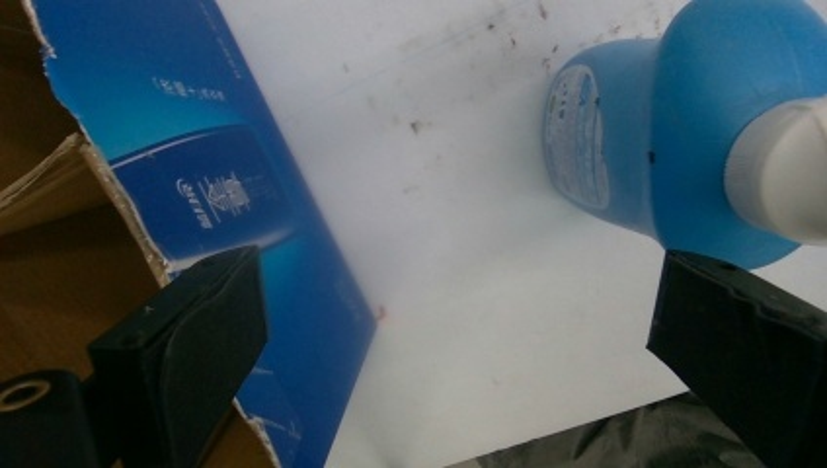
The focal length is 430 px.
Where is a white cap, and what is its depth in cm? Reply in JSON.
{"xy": [777, 162], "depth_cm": 9.2}
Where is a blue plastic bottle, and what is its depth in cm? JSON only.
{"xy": [656, 102], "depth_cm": 12.3}
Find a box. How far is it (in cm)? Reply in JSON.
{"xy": [168, 182], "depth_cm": 15.4}
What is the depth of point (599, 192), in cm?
17.8
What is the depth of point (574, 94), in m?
0.21
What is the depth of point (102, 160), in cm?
12.9
